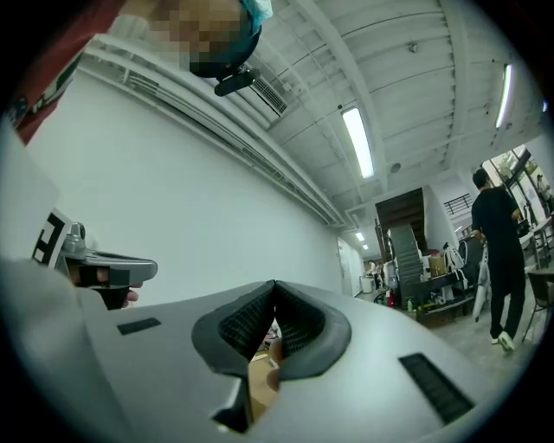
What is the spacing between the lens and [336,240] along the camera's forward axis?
12.310 feet

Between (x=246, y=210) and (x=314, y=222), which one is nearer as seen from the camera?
(x=246, y=210)

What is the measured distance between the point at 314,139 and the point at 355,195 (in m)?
1.743

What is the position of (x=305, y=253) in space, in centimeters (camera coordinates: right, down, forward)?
(47.3, 60.2, 216.6)

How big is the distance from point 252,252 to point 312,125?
1720 millimetres

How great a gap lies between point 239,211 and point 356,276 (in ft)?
14.468

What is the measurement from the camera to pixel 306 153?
6.075 ft

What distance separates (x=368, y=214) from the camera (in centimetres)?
296.7

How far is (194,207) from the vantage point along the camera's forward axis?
1012 millimetres

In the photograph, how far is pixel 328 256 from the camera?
2.978 metres

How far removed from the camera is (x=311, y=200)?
2.520 meters

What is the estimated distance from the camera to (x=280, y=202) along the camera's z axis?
207.0cm

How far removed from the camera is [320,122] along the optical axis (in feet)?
4.609

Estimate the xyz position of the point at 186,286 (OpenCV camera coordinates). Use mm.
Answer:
(-655, 492, 770)

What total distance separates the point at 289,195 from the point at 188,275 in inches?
78.74

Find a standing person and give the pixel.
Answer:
(497,252)

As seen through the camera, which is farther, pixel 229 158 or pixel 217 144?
pixel 229 158

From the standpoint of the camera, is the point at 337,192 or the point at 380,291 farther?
the point at 380,291
